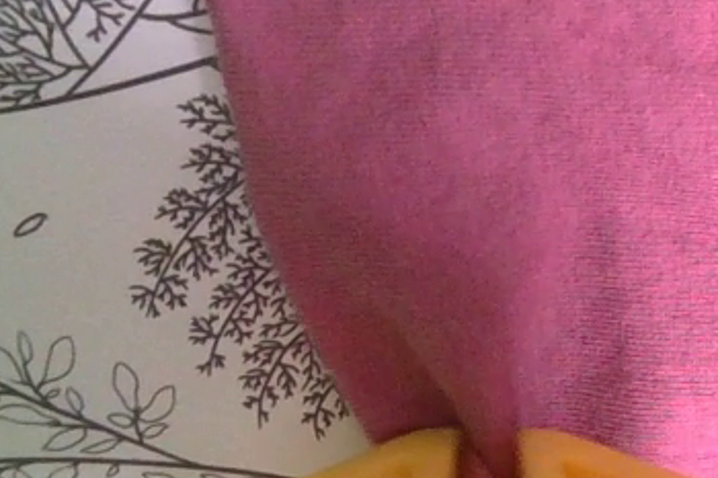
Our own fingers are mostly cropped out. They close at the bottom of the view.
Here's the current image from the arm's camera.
<question>Does the extended centerline of the gripper come within 19 mm of the maroon shirt at (673,91)? Reply YES or NO.</question>
<answer>NO</answer>
<question>how far forward along the gripper's pointing direction is the maroon shirt at (673,91) relative to the finger tips
[millimetres] Just the number.</question>
<answer>13</answer>
